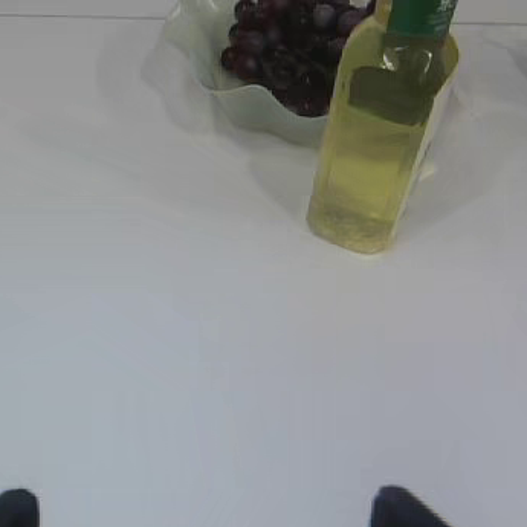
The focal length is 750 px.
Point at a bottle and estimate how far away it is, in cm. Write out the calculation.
Pixel: (394, 67)
Opposite edges: (332, 100), (426, 132)
Span in pixels = sqrt((426 - 332)**2 + (132 - 100)**2) = 99 px
True span ~ 5.7 cm
Distance from the camera = focal length * true span / span in pixels = 750 * 5.7 / 99 = 43.2 cm
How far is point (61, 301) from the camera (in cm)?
46.1
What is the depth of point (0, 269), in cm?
47.6
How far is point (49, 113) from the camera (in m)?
0.58
